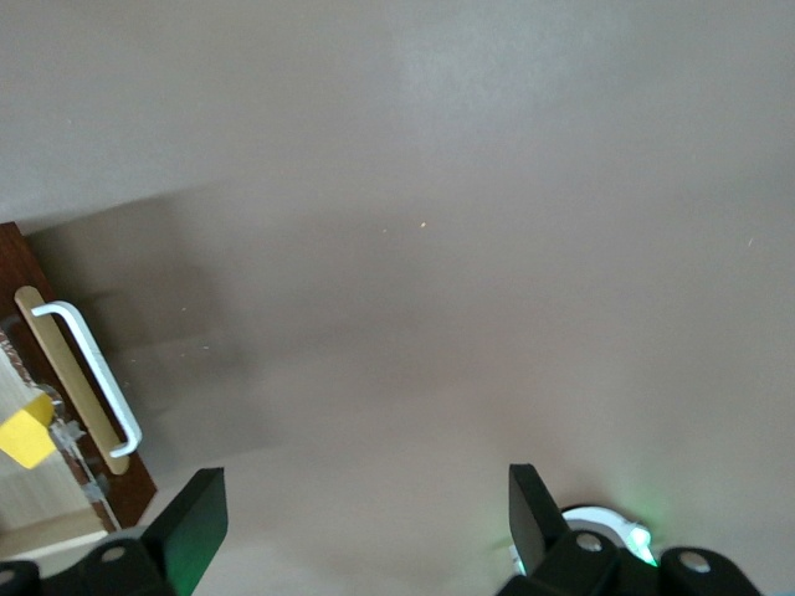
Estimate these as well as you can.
Should the hand be moved left or right to match up with the handle? Format: JSON
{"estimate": "left"}
After going 200mm forward, am I still short of the handle? Format: JSON
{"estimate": true}
